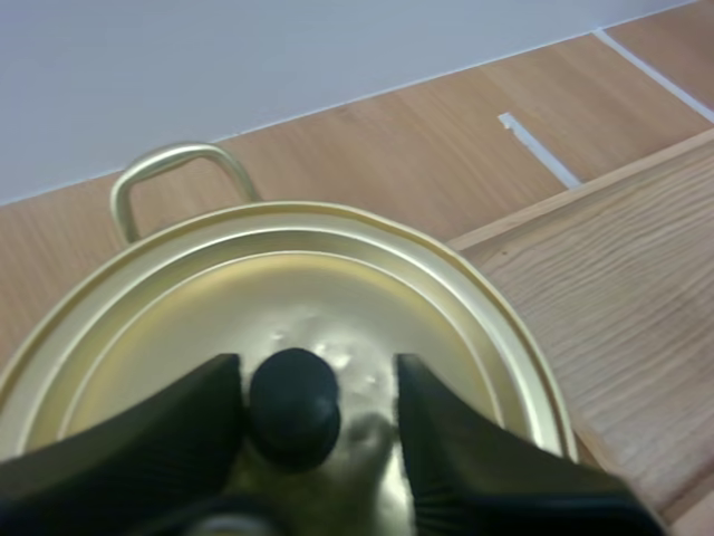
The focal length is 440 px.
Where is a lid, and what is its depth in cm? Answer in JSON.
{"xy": [257, 279], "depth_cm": 14.9}
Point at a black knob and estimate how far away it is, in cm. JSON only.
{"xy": [293, 410], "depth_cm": 10.6}
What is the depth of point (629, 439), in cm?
20.0
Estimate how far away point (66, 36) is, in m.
0.20
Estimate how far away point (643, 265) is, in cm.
25.0
